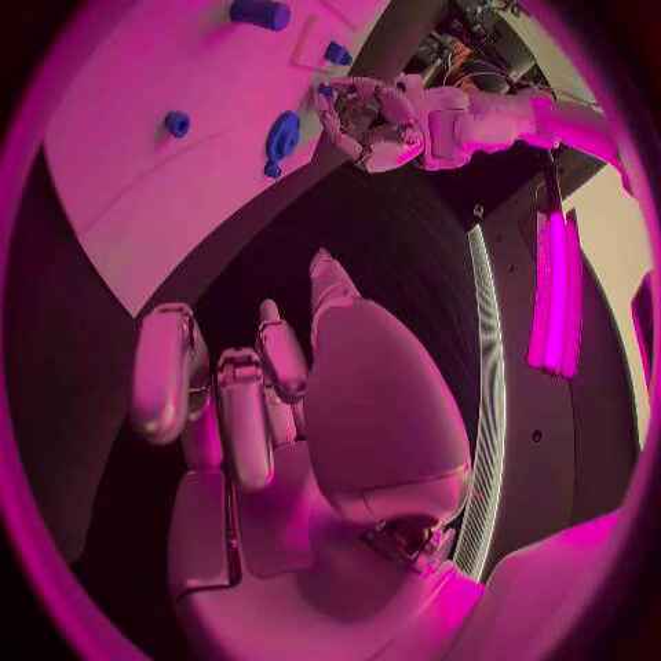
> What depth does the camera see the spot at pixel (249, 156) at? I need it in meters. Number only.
0.182
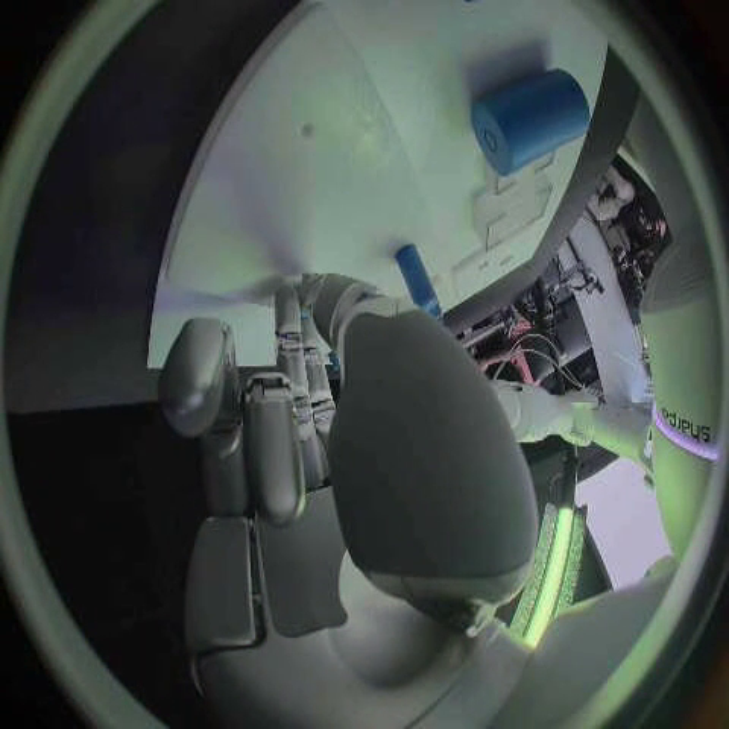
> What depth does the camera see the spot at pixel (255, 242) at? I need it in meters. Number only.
0.088
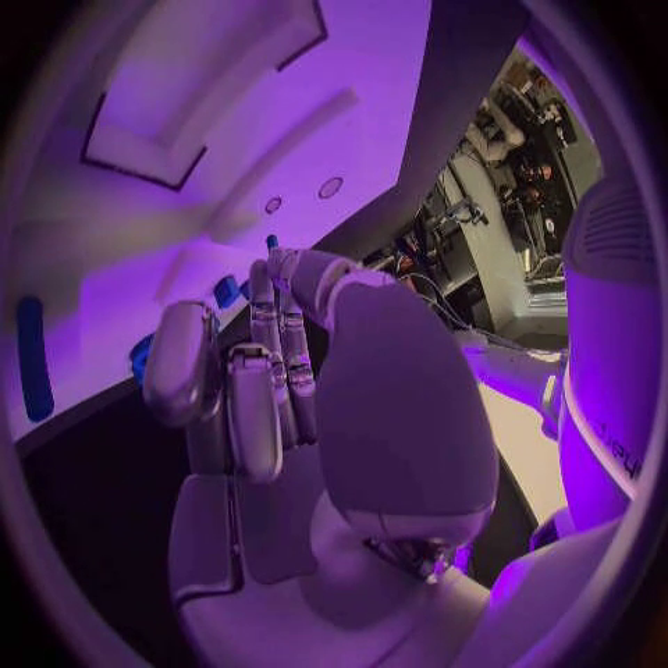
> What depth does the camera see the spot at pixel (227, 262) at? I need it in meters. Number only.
0.144
